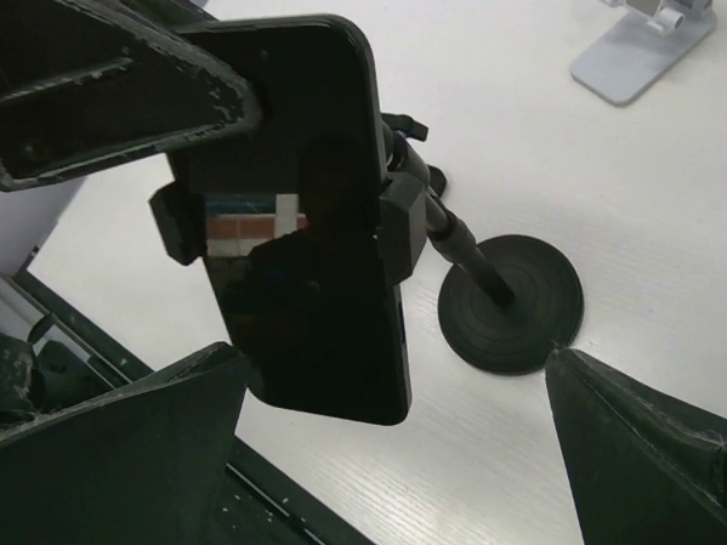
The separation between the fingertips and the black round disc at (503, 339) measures 10.4 inches.
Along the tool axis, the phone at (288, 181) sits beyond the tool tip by 1.7 inches.
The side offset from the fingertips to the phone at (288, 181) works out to 1.3 inches left.
